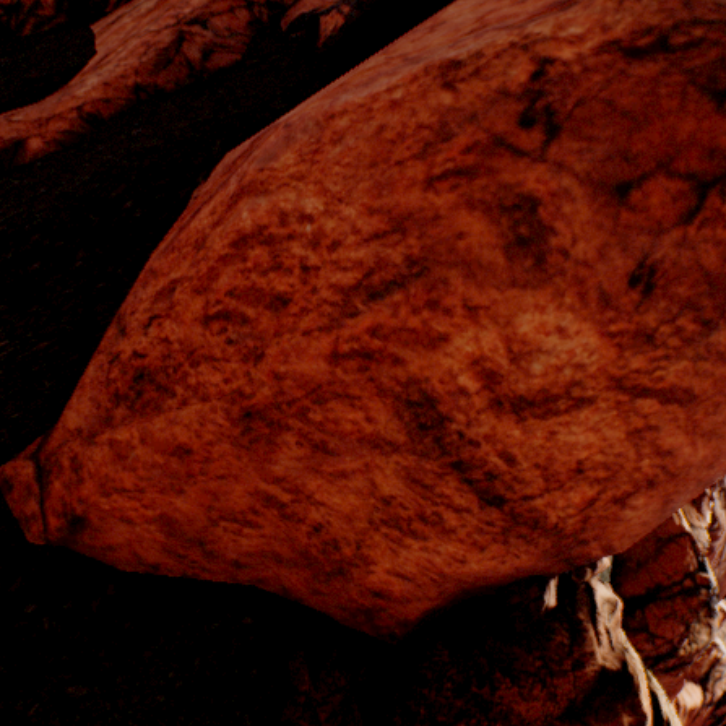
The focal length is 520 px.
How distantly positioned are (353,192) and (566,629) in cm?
302

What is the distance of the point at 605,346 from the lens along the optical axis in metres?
2.45

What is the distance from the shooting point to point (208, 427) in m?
2.82

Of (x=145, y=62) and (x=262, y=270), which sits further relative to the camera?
(x=145, y=62)

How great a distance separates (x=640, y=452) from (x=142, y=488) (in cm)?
281

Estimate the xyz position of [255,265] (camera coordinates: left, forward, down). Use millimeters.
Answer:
(572, 2802, -512)

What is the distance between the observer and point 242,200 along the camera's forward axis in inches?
118

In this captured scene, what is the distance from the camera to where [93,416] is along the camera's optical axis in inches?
135

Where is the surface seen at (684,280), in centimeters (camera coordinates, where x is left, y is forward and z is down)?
(-141, 230, -36)

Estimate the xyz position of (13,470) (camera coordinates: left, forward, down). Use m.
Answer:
(2.46, 3.62, 0.76)

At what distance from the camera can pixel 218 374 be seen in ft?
9.38

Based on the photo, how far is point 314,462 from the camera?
285 centimetres

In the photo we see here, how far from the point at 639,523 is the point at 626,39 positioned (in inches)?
97.1

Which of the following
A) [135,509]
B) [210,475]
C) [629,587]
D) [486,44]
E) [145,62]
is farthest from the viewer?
[145,62]

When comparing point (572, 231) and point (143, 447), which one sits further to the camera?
point (143, 447)

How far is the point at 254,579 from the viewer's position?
11.1 feet

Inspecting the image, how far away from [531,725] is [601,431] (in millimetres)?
1980

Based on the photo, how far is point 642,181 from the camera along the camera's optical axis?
219 cm

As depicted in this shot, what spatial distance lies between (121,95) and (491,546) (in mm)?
5686

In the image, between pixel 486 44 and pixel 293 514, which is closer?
pixel 486 44

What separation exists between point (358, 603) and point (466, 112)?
2.89m

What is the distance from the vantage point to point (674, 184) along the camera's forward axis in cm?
217

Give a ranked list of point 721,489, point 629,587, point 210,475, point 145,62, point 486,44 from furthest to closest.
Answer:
point 721,489, point 145,62, point 629,587, point 210,475, point 486,44
